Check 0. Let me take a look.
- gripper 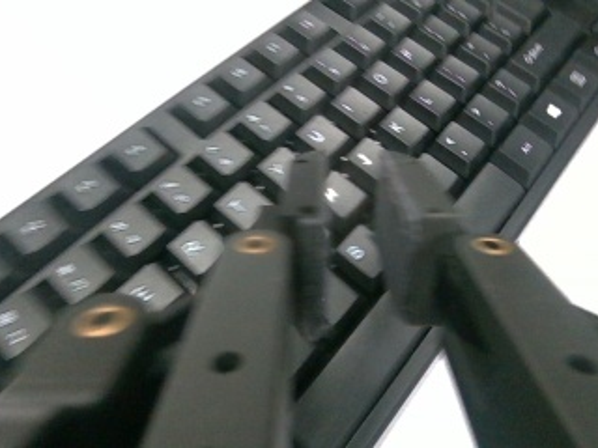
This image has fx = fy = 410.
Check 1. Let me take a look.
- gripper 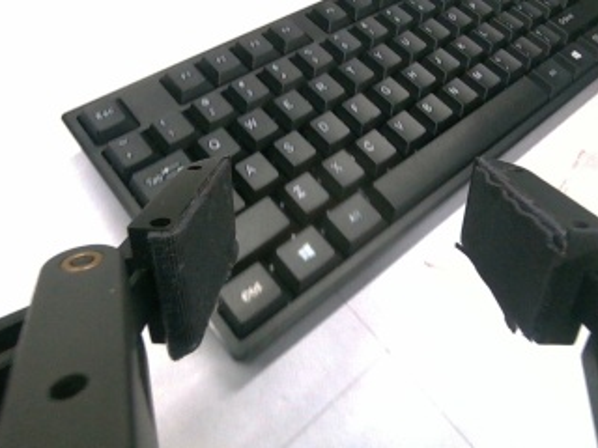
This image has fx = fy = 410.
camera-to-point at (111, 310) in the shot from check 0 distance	6.5 cm
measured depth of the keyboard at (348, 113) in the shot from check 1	17.7 cm
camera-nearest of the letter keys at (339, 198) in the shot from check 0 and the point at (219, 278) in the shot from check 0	the point at (219, 278) in the shot from check 0
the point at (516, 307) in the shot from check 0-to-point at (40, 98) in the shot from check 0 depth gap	11.6 cm
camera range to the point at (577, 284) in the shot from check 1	7.4 cm
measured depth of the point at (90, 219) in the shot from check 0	12.9 cm
